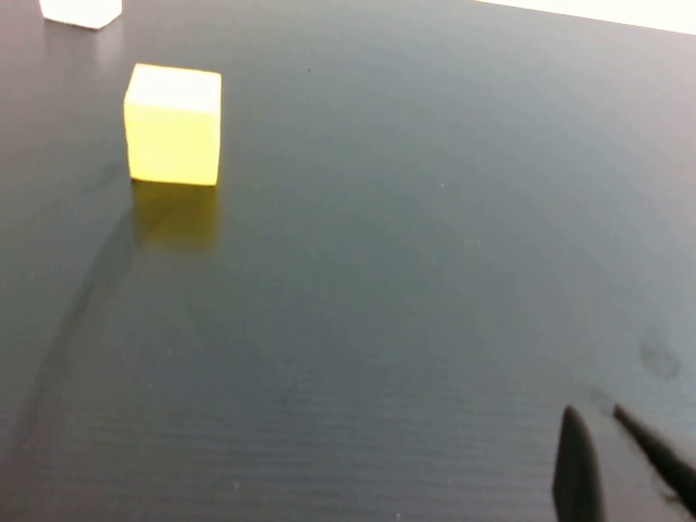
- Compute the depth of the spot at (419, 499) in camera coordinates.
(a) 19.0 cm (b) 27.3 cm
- a
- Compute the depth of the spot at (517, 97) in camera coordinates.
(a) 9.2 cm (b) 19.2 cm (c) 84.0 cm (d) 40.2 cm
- d
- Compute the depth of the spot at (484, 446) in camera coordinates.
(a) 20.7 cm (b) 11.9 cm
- a
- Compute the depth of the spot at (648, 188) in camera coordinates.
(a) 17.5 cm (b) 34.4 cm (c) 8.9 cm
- b
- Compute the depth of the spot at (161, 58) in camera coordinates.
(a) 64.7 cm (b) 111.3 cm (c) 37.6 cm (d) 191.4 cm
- c
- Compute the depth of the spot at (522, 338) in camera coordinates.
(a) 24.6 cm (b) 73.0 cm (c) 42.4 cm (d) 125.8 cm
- a
